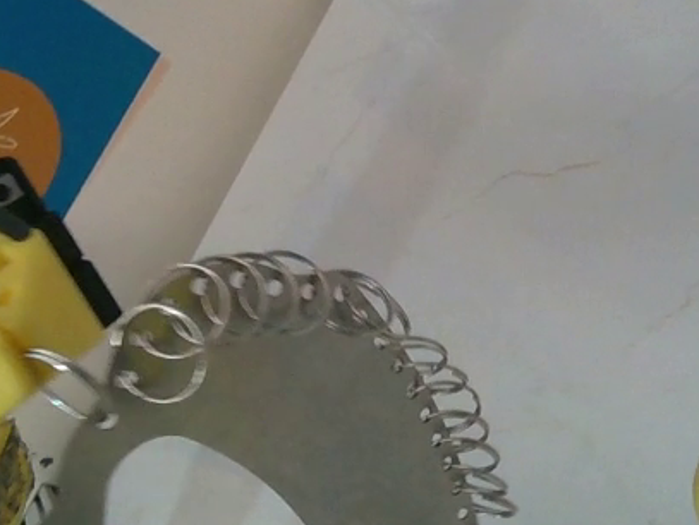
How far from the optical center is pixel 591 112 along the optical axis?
0.408m

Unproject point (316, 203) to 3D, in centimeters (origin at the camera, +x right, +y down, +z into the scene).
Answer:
(-2.9, -5.4, 60.7)

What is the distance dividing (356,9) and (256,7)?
0.151 meters

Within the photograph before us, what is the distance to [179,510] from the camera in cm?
54.8

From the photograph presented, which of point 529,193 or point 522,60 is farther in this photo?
point 522,60

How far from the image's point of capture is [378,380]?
18.2 centimetres

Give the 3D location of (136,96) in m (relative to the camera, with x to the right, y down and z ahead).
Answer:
(-0.243, -0.189, 0.758)

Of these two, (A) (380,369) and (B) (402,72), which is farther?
(B) (402,72)

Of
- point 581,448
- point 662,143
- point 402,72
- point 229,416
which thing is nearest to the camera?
point 229,416

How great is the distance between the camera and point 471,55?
0.532 m

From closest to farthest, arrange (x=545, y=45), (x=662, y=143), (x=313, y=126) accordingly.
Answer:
1. (x=662, y=143)
2. (x=545, y=45)
3. (x=313, y=126)

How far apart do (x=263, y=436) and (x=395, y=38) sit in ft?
1.777

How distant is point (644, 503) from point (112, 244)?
63.2 cm

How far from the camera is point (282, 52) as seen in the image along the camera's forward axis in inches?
33.49

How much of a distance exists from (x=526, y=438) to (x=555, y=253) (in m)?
0.104

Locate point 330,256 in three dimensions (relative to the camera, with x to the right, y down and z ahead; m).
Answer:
(-0.015, -0.005, 0.550)

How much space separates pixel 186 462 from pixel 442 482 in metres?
0.423

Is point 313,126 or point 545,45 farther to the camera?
point 313,126

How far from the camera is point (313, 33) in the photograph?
0.870m

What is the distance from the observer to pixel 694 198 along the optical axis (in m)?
0.332

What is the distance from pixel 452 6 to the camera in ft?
1.930

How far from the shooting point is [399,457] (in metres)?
0.188

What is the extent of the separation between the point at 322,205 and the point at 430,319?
0.204 metres
